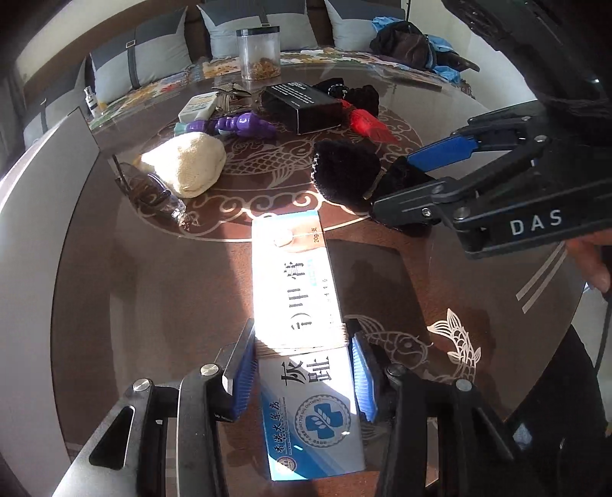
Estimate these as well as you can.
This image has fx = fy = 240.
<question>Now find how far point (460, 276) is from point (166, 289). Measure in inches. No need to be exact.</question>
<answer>Best guess: 8 inches.</answer>
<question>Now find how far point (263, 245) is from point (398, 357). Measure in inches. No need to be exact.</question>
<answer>Best guess: 4 inches.</answer>
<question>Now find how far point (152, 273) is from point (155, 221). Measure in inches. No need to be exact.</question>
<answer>Best guess: 2 inches.</answer>
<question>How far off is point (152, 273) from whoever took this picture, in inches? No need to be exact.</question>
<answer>The camera is 6 inches from point (152, 273).</answer>
